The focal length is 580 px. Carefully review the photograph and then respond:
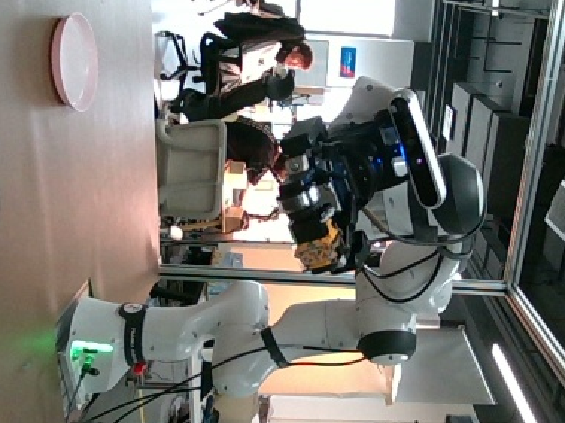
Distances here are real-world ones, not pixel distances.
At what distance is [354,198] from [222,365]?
0.577 m

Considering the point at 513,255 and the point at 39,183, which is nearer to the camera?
the point at 39,183

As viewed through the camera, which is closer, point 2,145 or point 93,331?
point 2,145

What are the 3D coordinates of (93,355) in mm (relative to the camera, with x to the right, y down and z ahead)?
(-364, 278, 1133)

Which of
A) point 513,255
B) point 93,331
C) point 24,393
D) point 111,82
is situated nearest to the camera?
point 24,393

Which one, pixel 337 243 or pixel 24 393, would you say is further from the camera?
pixel 24 393

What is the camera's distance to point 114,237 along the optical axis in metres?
1.415

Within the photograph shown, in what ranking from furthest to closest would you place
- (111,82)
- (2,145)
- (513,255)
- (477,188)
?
(513,255) > (111,82) > (2,145) > (477,188)

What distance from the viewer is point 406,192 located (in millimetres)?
694

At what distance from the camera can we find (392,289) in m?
0.952

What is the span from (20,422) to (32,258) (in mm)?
273

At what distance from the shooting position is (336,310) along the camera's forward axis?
107.7 centimetres

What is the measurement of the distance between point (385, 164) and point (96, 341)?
750 millimetres

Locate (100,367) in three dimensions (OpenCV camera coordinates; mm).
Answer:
(-353, 304, 1145)

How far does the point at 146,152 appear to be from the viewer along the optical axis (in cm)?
166.4

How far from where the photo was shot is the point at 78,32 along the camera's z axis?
1.108 m

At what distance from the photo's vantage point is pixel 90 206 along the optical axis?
4.094 ft

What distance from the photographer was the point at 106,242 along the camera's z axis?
136.8 centimetres

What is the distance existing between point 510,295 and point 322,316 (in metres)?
1.039

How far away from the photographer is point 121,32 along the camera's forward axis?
1.393 meters

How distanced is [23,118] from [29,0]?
0.189m

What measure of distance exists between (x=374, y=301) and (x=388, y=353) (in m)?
0.089

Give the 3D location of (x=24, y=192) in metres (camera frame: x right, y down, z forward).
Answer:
(-0.418, -0.030, 0.958)
